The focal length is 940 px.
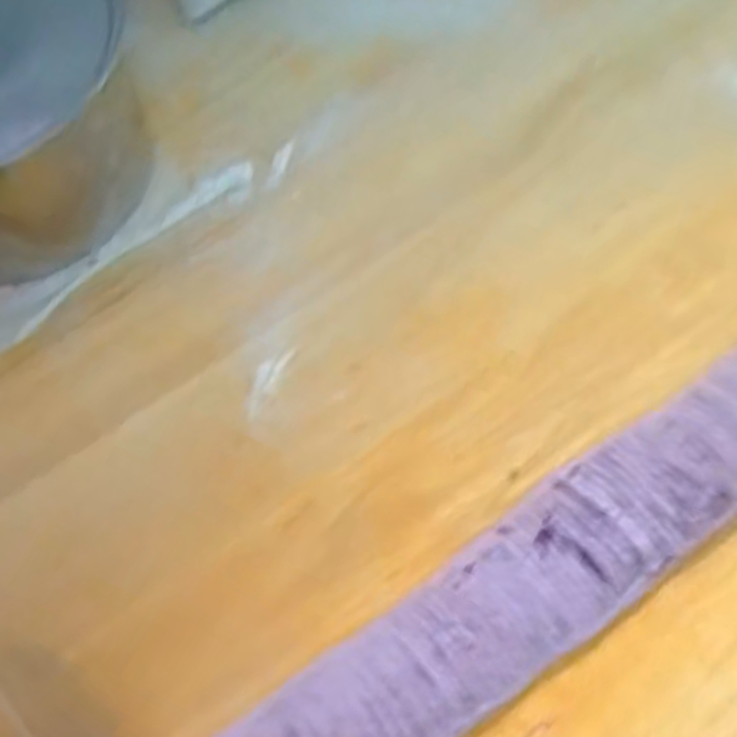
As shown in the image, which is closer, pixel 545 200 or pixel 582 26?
pixel 545 200

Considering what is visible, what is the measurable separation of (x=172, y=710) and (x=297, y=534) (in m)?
0.119

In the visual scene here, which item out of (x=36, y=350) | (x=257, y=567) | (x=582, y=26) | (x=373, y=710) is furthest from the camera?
(x=582, y=26)

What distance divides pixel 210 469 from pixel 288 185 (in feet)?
0.701

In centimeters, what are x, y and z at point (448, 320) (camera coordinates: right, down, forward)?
(5.1, -3.1, 60.1)

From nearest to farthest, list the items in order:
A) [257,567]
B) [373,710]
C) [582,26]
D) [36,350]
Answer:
[373,710]
[257,567]
[36,350]
[582,26]

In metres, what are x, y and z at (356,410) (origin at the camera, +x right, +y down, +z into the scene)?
(-0.008, 0.026, 0.587)

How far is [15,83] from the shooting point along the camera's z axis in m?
0.578

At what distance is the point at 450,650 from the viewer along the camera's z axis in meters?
0.503

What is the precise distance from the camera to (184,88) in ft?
2.276

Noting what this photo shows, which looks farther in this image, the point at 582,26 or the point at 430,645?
the point at 582,26

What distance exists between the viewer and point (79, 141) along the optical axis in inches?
21.33

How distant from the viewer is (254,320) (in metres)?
0.611

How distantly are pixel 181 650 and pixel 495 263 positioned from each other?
1.011ft

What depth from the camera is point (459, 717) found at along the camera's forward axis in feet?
1.626

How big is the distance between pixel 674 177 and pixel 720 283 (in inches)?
3.29

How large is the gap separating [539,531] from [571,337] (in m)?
0.135

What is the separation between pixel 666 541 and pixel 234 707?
256 mm

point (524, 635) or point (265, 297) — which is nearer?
point (524, 635)

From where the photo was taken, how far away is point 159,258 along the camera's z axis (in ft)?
2.057

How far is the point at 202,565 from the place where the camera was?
0.550 meters

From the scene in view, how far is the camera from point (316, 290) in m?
0.615

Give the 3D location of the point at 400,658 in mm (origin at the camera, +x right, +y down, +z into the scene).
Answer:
(17, 154, 500)
